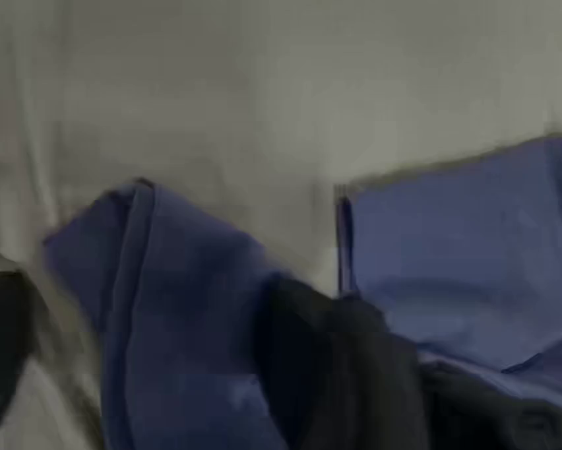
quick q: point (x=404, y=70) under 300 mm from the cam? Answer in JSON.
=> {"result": true}
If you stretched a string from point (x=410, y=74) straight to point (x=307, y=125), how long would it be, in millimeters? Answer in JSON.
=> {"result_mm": 69}
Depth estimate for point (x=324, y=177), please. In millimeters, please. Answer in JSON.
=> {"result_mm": 152}
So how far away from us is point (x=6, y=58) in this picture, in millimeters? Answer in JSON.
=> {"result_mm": 99}
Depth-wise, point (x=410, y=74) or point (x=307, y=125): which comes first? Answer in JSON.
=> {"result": "point (x=307, y=125)"}
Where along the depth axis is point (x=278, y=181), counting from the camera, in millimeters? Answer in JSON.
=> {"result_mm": 145}
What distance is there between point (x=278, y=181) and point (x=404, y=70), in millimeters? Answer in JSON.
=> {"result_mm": 88}
